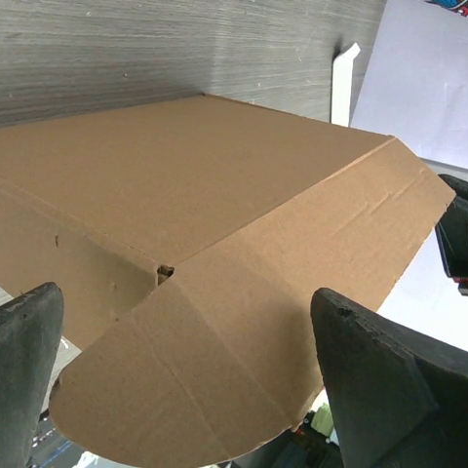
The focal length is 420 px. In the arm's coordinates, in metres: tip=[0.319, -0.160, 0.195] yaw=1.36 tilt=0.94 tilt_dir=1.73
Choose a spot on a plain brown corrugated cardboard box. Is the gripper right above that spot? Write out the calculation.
Plain brown corrugated cardboard box: at (196, 207)
Spot straight below the gripper: (184, 287)
Gap right in the picture ≈ 0.040 m
Gap up in the picture ≈ 0.004 m
Picture right, in the arm's axes = (cos(yaw), sin(yaw)) = (cos(1.36), sin(1.36)) = (0.209, 0.978)
Picture up, in the arm's axes = (-sin(yaw), cos(yaw)) = (-0.978, 0.209)
Move = gap right × picture right + gap up × picture up = 0.040 × (0.209, 0.978) + 0.004 × (-0.978, 0.209) = (0.004, 0.040) m
Goal = tip + move = (0.319, -0.160) + (0.004, 0.040) = (0.323, -0.120) m
Distance to move = √(0.004² + 0.040²) = 0.040 m
Lined up (within 0.02 m)? 0.040 ≥ 0.02, so no
